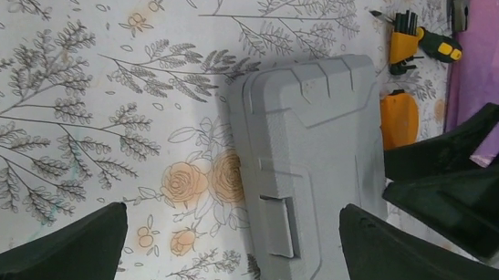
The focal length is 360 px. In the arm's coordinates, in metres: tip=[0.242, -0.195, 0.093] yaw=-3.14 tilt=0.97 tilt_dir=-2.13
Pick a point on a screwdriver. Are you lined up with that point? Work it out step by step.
Screwdriver: pixel (440, 47)
Going straight down, the gripper lands at: (148, 186)
Error right in the image ≈ 0.324 m
Error up in the image ≈ 0.124 m
Image right, in the arm's axes = (cos(yaw), sin(yaw)) = (cos(-3.14), sin(-3.14)) = (-1.000, -0.002)
Image up, in the arm's axes = (-sin(yaw), cos(yaw)) = (0.002, -1.000)
Move = error right × image right + error up × image up = 0.324 × (-1.000, -0.002) + 0.124 × (0.002, -1.000) = (-0.324, -0.125) m
New position = tip + move = (0.242, -0.195) + (-0.324, -0.125) = (-0.082, -0.320) m
Length of the move = √((-0.324)² + (-0.125)²) = 0.347 m
Lined up (within 0.02 m)? 0.347 ≥ 0.02, so no
